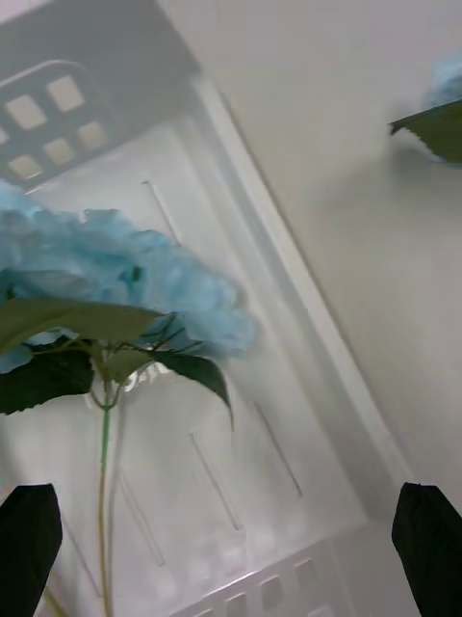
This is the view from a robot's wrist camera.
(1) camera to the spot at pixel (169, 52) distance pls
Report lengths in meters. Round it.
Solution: about 0.23 m
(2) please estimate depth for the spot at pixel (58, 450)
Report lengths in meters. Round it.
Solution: about 0.27 m
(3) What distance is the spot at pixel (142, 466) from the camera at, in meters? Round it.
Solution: about 0.27 m
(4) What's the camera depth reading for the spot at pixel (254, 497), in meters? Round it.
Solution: about 0.27 m
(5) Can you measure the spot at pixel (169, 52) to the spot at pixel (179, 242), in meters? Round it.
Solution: about 0.12 m
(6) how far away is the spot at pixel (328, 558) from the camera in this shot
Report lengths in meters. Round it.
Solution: about 0.25 m
